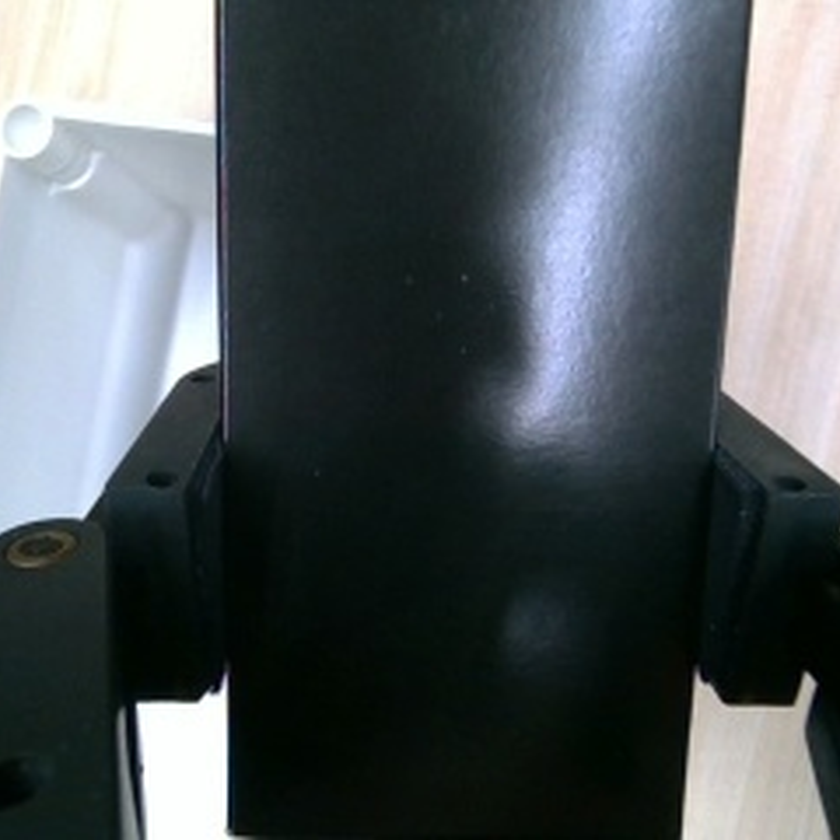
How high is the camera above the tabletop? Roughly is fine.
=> 29 cm
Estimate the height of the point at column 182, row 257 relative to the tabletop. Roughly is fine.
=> 0 cm
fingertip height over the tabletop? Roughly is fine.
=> 18 cm
